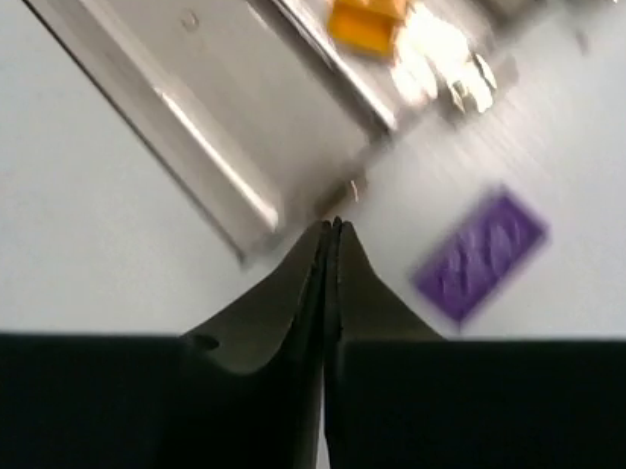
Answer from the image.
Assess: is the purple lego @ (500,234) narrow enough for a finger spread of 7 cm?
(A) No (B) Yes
(B) Yes
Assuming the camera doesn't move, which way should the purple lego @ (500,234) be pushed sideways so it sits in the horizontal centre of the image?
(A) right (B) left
(B) left
